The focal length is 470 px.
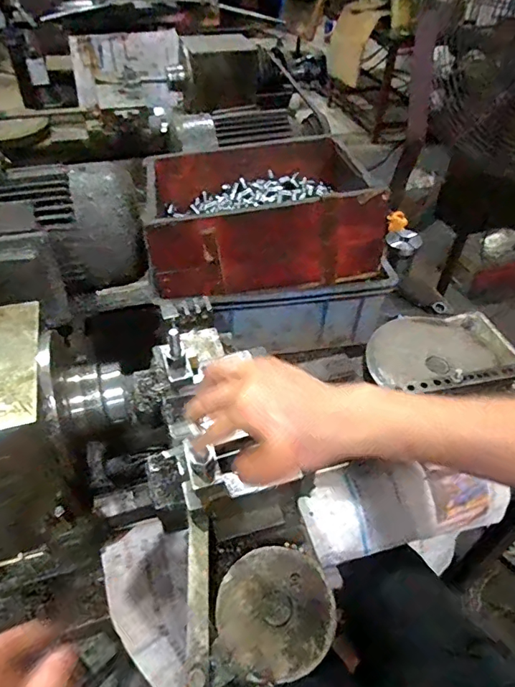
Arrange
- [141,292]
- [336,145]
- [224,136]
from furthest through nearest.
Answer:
[224,136] > [336,145] > [141,292]

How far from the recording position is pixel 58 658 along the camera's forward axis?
0.874ft

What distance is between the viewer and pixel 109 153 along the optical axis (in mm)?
1241

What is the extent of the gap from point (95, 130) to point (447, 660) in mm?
1290

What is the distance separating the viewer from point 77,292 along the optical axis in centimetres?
66.4

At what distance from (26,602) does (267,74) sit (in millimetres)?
1313

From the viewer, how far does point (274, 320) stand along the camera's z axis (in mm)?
774

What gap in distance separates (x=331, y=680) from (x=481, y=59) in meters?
2.696

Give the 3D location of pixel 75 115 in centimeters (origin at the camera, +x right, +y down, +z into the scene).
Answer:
(-49.9, -62.5, 129.8)

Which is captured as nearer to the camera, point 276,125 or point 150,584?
point 150,584

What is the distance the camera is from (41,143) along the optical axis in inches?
48.48

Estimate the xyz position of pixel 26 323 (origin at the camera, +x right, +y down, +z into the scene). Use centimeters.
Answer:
(-22.2, -2.0, 45.4)

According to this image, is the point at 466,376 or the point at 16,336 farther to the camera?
the point at 466,376

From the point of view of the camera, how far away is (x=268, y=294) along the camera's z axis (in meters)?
0.744

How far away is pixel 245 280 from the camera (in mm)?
721

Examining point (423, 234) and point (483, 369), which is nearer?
point (483, 369)

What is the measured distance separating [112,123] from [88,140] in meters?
0.095

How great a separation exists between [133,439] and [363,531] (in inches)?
12.64

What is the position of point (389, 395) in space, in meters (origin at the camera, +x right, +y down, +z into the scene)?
(0.096, 0.038, 0.343)

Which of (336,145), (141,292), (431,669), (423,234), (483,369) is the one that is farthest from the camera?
(423,234)

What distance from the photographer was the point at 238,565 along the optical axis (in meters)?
0.421

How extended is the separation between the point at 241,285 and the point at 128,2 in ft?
7.867

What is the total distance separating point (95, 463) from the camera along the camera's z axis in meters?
0.555
